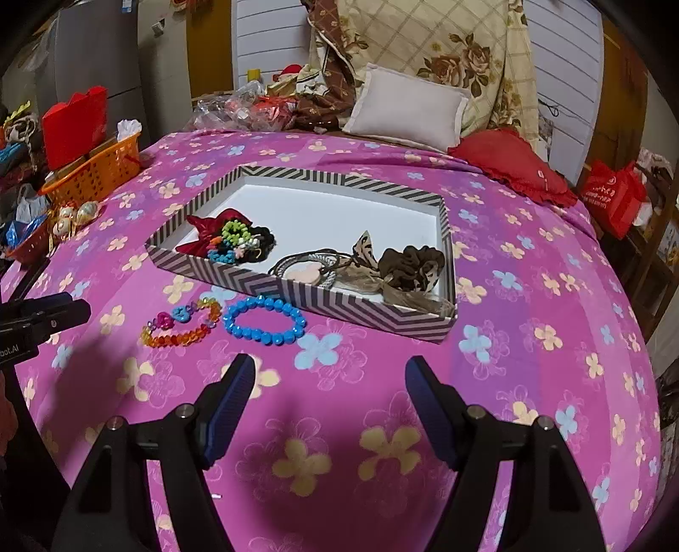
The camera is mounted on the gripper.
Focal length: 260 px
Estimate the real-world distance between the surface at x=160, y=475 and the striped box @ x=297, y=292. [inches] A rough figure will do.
about 7 inches
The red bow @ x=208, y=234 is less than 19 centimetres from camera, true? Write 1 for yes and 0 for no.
0
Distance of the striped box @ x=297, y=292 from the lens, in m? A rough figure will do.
about 0.21 metres
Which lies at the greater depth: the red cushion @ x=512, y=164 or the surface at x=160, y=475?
the red cushion @ x=512, y=164
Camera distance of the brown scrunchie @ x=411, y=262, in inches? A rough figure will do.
about 8 inches
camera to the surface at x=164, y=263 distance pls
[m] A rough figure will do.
about 0.25 metres
